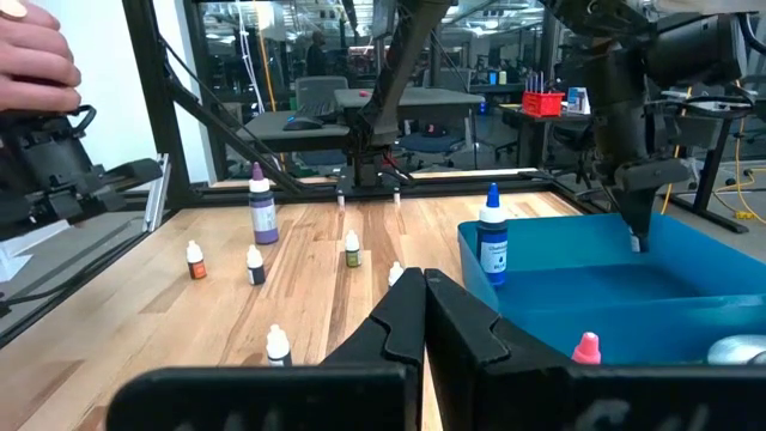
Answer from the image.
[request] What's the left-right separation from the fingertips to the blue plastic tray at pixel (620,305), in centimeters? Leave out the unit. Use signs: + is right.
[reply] +18.0
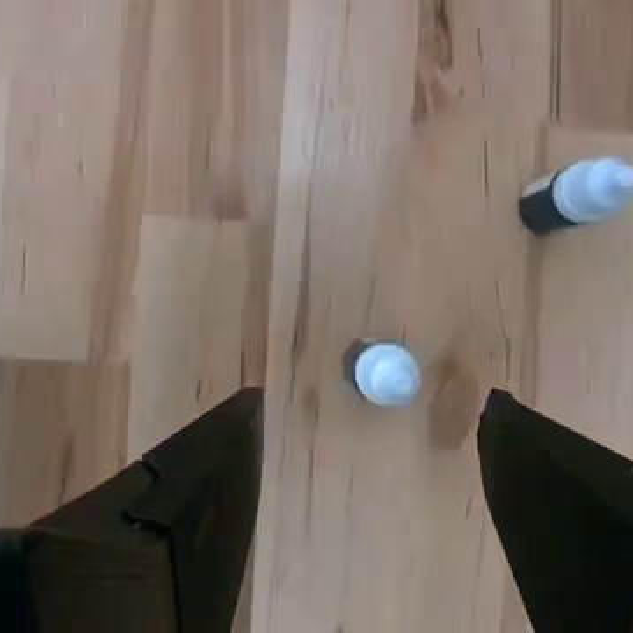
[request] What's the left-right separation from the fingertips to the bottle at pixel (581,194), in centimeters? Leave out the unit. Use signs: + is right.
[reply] +6.3
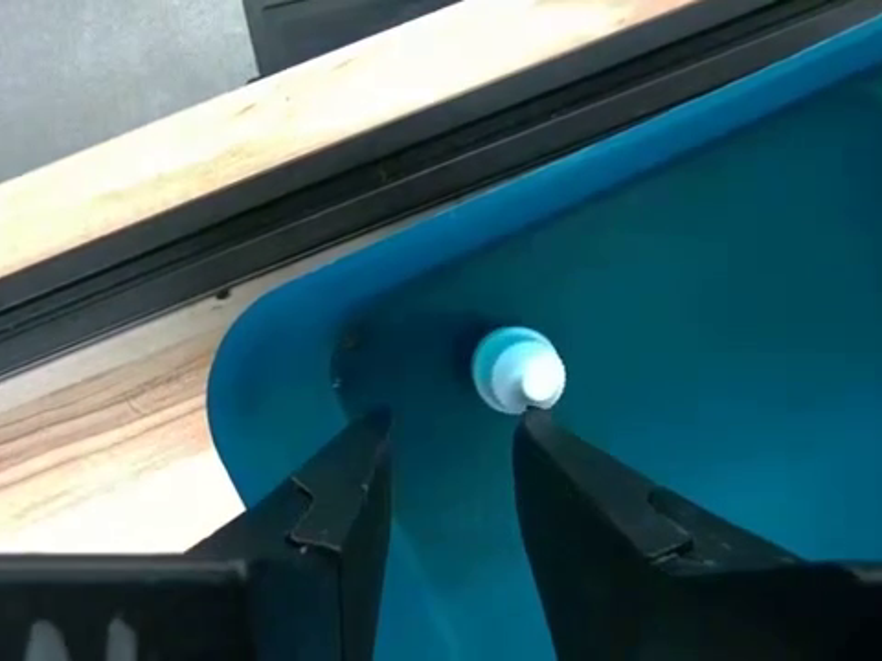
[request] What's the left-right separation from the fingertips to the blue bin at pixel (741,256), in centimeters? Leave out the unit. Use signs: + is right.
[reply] +7.7
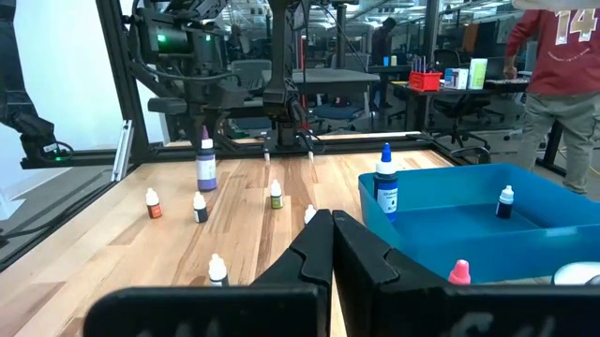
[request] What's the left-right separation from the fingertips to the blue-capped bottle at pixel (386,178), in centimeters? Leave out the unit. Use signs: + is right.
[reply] +10.9
